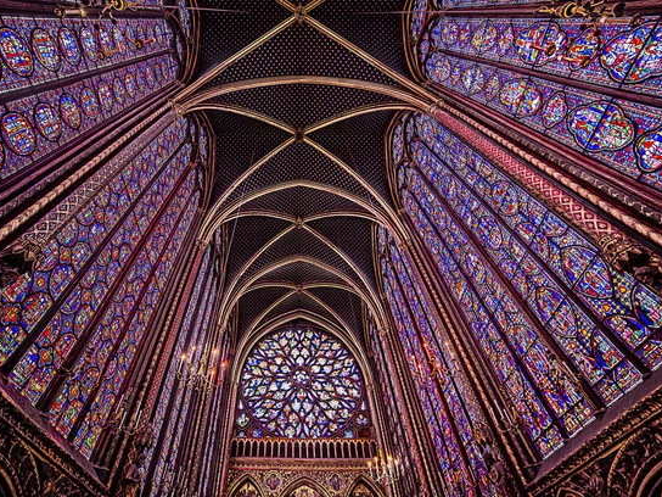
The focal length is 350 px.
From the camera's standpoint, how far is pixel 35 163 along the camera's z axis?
18.6 ft

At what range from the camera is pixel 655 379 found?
4.86 metres

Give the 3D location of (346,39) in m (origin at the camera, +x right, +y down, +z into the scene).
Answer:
(0.52, -7.15, 12.09)

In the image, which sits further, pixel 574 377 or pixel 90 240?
pixel 90 240

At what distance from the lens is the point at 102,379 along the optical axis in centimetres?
709

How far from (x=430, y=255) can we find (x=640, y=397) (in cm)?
702

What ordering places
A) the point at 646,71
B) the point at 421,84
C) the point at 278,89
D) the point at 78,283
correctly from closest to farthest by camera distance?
1. the point at 646,71
2. the point at 78,283
3. the point at 421,84
4. the point at 278,89

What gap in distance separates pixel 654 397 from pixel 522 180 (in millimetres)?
3988

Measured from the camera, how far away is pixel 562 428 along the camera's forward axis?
6.37 m

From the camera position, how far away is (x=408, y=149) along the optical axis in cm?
1377

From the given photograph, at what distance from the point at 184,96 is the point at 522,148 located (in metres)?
9.25

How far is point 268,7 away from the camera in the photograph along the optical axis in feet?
37.9

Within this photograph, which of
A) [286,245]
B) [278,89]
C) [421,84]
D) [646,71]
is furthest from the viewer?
[286,245]

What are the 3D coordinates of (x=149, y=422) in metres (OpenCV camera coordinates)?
(-4.14, 3.95, 8.00)

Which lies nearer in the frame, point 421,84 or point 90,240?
point 90,240

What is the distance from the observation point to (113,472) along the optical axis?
661cm

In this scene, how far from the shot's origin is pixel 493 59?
8575 millimetres

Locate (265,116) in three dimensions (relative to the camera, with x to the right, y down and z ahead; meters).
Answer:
(-2.56, -5.20, 13.87)

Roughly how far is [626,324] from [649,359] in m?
0.56

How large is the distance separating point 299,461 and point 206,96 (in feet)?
50.9

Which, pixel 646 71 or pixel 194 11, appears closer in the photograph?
pixel 646 71

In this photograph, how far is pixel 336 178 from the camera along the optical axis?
51.8 feet

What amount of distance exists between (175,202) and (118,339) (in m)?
5.06
